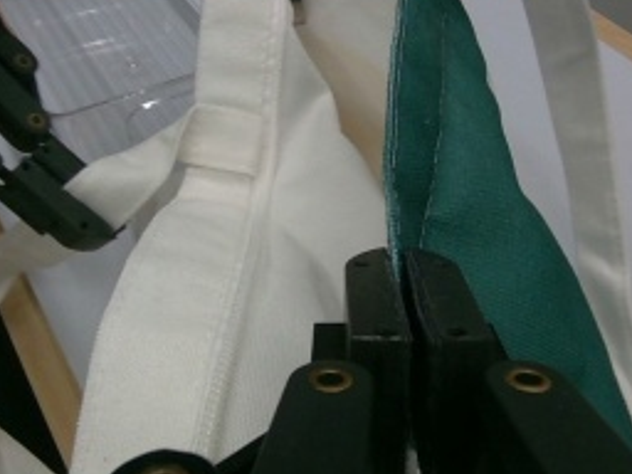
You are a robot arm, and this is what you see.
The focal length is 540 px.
Can you measure point column 40, row 198 to point column 45, row 82 in inches? Number only.

9.1

When you look at this picture and think about how far things are from the camera, which would you say is nearer, point column 146, row 45 or point column 62, row 381?

point column 62, row 381

For this image, determine the depth of point column 532, row 119. Use inches. Number only.

15.7

Farther one, point column 77, row 307 or point column 544, row 146?

point column 544, row 146

What's the camera depth reading for point column 45, row 82 in inches? Number only.

15.0

13 inches — is point column 40, row 198 closer than that to the camera? Yes or no?

yes

Checking: how far is point column 62, row 381 from point column 146, row 45 in inches? Number only.

10.4

